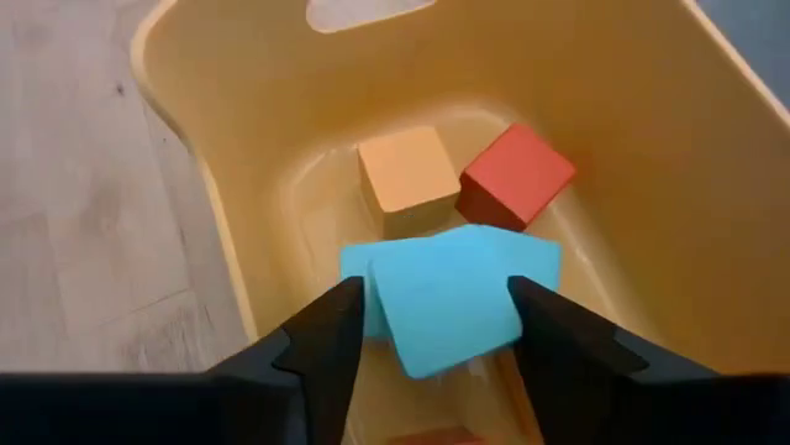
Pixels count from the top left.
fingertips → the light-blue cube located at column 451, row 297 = 1.0 centimetres
